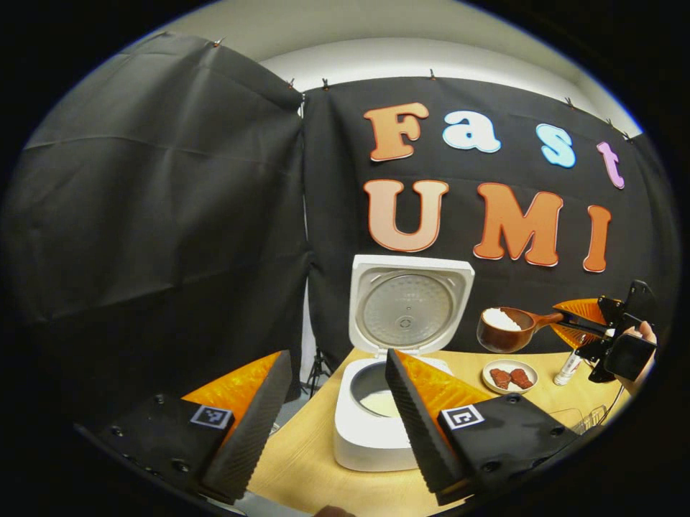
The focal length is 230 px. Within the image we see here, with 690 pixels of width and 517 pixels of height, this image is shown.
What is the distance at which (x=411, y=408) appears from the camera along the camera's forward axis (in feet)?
0.28

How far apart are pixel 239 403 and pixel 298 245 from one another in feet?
3.15

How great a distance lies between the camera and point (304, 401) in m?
1.29

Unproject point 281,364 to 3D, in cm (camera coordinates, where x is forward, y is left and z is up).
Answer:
(12.9, 4.0, -7.7)

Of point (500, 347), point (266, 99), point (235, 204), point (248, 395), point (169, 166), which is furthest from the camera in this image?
point (266, 99)

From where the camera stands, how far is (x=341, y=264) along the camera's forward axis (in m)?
1.05

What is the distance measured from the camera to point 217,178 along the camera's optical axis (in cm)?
58.3

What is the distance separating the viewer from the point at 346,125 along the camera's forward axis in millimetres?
925

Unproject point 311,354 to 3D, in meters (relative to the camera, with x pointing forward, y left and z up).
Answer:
(1.231, 0.193, -0.639)

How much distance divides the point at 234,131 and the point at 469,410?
0.90 meters

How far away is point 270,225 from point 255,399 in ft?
2.70

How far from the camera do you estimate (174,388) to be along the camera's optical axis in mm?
439

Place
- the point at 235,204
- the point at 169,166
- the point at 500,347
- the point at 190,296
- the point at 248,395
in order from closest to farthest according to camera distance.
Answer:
the point at 248,395 → the point at 500,347 → the point at 169,166 → the point at 190,296 → the point at 235,204

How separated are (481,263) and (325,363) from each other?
1028mm

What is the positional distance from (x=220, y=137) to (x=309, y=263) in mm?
742

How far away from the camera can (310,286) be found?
109.5cm

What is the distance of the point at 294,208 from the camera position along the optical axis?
97.2cm

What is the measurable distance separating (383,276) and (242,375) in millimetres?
351

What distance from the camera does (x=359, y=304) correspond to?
1.496 ft

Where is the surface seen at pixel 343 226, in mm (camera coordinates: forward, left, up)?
(1017, 8, 162)

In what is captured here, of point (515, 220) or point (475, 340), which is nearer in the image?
point (515, 220)

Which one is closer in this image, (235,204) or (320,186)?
(235,204)

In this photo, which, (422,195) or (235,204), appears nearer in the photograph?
(235,204)
